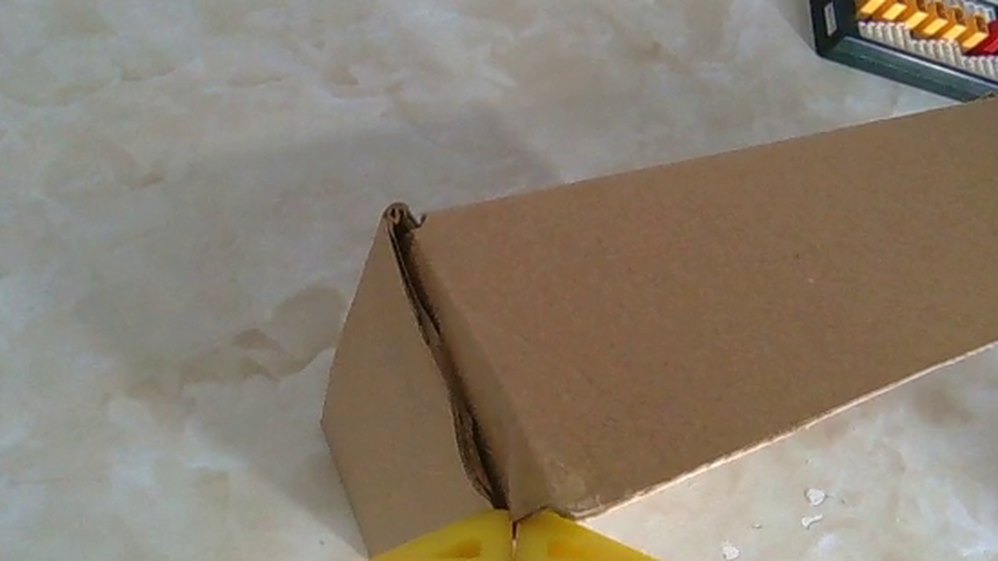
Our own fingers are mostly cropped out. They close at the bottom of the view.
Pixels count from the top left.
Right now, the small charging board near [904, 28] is 41 cm from the gripper tips.
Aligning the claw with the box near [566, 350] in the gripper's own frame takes 1 cm to the right and 2 cm up.
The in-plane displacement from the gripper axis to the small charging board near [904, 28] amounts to 21 cm to the right and 3 cm up.
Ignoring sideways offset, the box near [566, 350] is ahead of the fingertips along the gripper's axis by 2 cm.
